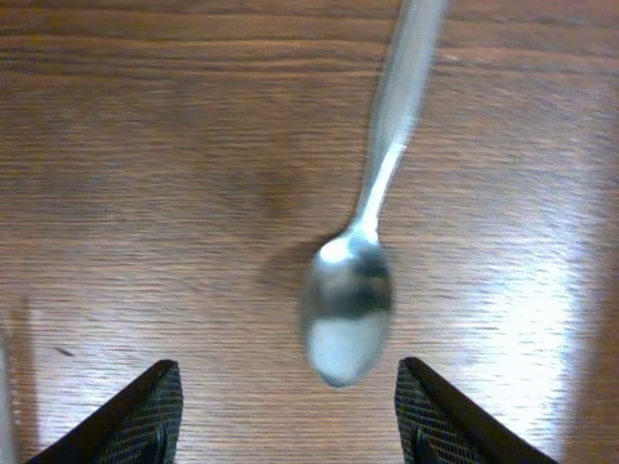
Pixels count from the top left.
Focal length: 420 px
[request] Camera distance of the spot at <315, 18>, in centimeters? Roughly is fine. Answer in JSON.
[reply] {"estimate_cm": 10}
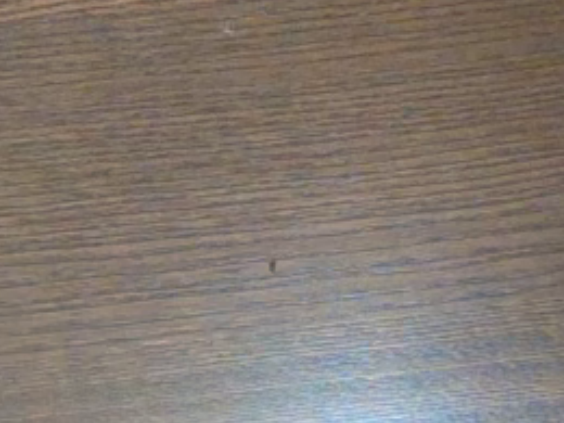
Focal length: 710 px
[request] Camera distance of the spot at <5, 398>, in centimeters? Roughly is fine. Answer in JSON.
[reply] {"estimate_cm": 22}
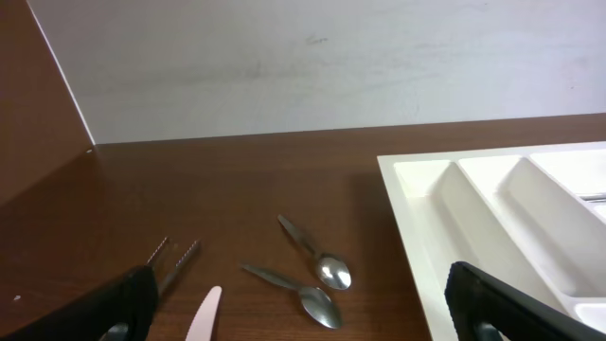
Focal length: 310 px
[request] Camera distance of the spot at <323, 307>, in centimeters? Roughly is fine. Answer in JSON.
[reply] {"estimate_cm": 27}
